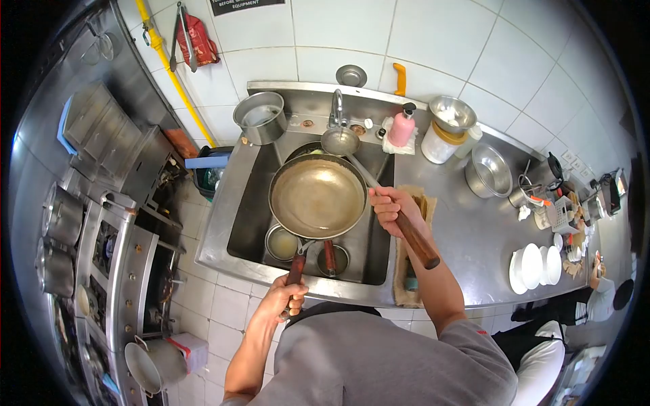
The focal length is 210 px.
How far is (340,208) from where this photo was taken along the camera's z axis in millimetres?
643

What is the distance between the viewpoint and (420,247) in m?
0.311

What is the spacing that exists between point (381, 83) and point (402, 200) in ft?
1.602

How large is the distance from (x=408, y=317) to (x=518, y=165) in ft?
4.163

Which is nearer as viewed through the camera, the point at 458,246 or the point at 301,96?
the point at 458,246

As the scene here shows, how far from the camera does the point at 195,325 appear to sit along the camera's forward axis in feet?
3.745

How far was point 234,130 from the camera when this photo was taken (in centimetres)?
118.6

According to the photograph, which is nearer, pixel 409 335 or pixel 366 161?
pixel 409 335

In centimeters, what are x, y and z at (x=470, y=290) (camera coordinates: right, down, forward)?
(49.2, 29.6, 54.7)

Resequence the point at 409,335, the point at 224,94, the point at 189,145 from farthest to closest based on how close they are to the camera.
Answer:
the point at 189,145 → the point at 224,94 → the point at 409,335

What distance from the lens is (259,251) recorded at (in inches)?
35.67

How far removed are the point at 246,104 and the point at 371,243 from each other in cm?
79.8

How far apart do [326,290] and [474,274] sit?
527 millimetres

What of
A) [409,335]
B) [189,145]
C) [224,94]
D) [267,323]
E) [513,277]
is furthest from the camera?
[189,145]

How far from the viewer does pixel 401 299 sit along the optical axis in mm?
540

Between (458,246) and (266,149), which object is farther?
(266,149)

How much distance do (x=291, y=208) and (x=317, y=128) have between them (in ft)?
1.229

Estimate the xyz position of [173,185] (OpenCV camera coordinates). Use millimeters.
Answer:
(-1419, -179, 1524)

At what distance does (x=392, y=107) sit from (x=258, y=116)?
520 millimetres

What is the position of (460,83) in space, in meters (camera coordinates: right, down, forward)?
(0.459, -0.417, 0.516)

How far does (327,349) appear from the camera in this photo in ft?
0.934

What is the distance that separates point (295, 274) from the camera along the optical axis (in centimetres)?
42.8

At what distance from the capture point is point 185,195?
5.077 ft
